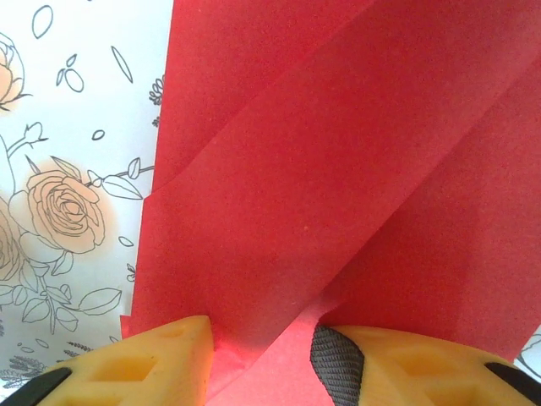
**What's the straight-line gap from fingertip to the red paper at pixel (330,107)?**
6.2 centimetres

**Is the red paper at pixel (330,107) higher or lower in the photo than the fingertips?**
higher

